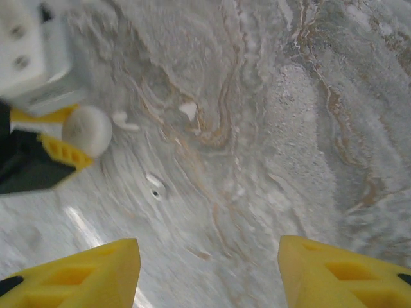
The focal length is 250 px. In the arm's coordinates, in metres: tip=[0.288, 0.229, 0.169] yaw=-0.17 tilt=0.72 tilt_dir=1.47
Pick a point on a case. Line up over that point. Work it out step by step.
Case: at (86, 130)
Where the gripper would land: (218, 234)
Gap right in the image ≈ -0.112 m
Gap up in the image ≈ 0.090 m
Image right, in the arm's axes = (cos(yaw), sin(yaw)) = (cos(-0.17), sin(-0.17)) = (0.986, -0.169)
Image up, in the arm's axes = (-sin(yaw), cos(yaw)) = (0.169, 0.986)
Move = gap right * image right + gap up * image up = -0.112 * (0.986, -0.169) + 0.090 * (0.169, 0.986) = (-0.095, 0.108) m
New position = tip + move = (0.288, 0.229) + (-0.095, 0.108) = (0.193, 0.337) m
Length of the move = sqrt((-0.095)^2 + 0.108^2) = 0.144 m
Lined up already (within 0.02 m)? 0.144 >= 0.02, so no
